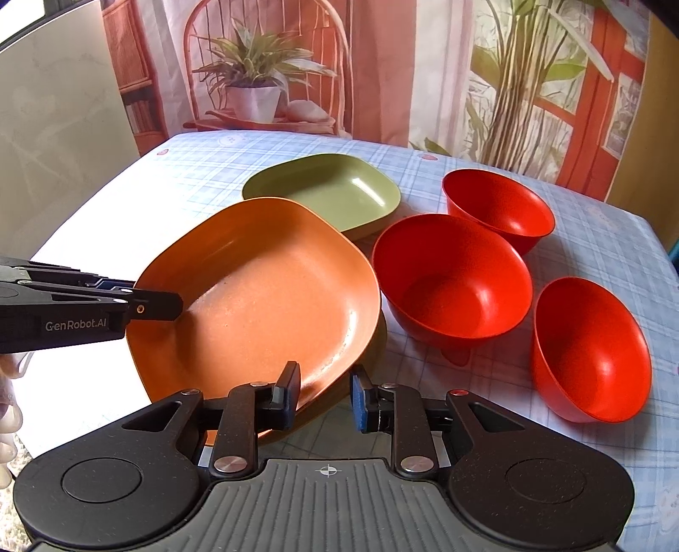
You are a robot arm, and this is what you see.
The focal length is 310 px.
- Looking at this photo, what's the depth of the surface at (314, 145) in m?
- Depth: 0.456m.
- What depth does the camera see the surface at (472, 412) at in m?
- Around 0.077m.
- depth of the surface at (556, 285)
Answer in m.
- Close to 0.194m.
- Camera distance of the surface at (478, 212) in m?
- I'd estimate 0.312m.
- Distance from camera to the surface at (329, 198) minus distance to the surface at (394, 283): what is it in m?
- Depth difference is 0.109m.
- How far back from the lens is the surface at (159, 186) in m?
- The surface at (159, 186) sits about 0.414m away.
